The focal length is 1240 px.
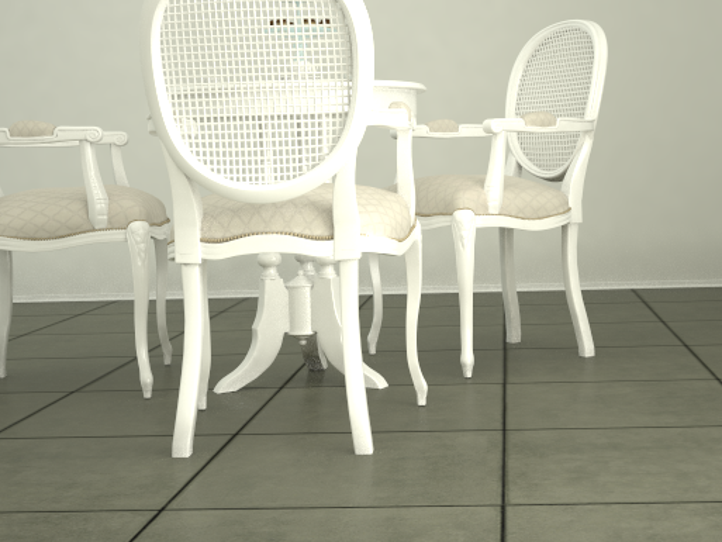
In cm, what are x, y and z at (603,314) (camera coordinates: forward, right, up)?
(480, 94, -17)

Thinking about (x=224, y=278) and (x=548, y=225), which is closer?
(x=548, y=225)

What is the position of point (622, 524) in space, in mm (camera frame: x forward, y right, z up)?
(2082, 439, -424)

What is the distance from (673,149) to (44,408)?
335 centimetres

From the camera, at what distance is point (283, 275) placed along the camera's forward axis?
589cm

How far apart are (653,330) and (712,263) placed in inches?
57.9

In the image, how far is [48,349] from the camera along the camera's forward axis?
4.41 metres

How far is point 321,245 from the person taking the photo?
2.66 m

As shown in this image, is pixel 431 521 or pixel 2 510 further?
pixel 2 510

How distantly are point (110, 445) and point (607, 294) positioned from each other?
122 inches

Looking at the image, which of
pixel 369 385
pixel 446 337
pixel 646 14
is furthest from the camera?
pixel 646 14

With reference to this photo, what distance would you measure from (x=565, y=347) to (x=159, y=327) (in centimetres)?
129

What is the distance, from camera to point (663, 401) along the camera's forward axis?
10.1 feet

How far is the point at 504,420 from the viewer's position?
294 cm

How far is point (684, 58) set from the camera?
18.3 ft

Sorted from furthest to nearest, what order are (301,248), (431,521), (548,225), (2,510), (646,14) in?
1. (646,14)
2. (548,225)
3. (301,248)
4. (2,510)
5. (431,521)

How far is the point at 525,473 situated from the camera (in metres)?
2.44

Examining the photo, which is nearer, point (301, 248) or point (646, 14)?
point (301, 248)

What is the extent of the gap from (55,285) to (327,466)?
12.2 ft

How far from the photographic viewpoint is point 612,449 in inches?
103

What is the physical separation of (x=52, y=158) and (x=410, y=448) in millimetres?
3735

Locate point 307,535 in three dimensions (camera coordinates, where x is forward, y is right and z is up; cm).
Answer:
(211, -9, -44)

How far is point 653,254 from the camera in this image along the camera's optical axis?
5680 millimetres
